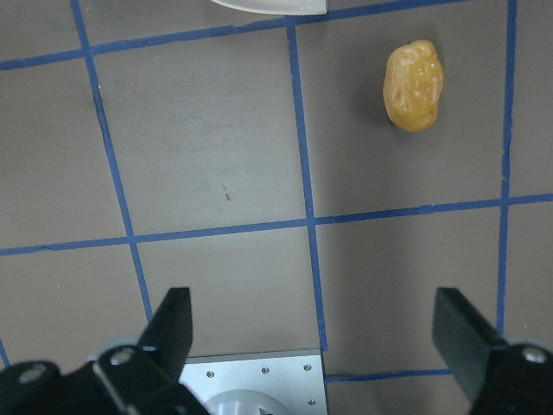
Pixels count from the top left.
Question: If you stretched a string from the spot at (76, 105) straight to the spot at (429, 233), how long would it be (cm)? Just the number.
Answer: 45.8

Question: What is the depth value of the spot at (429, 233) (cm)? Just the number.
Answer: 50.0

Question: Looking at this photo, what's the depth of the spot at (168, 253) (cm)? Just the number.
Answer: 51.4

Question: Say the depth of the spot at (378, 74). Measure in cm. Just the number.
Answer: 46.2

Question: Please estimate how far the spot at (210, 148) lies from the spot at (409, 310). Measure in cm. Just the number.
Answer: 32.9

Question: Tell me how far into the scene the spot at (288, 272) sits, measured from the camera. Measure in cm. Just the number.
Answer: 51.7

